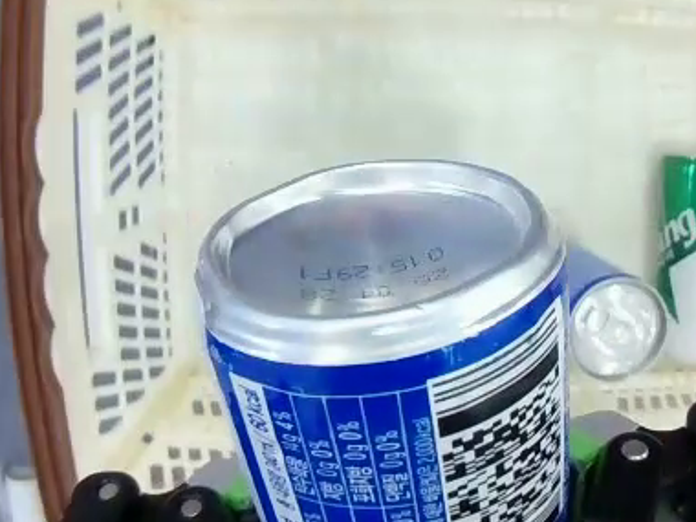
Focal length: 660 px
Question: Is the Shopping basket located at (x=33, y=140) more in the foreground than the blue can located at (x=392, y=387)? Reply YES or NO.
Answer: NO.

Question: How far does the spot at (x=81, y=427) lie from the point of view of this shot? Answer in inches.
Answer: Close to 10.3 in.

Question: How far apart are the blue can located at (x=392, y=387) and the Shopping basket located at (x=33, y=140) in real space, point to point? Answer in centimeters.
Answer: Straight line: 19.8 cm.

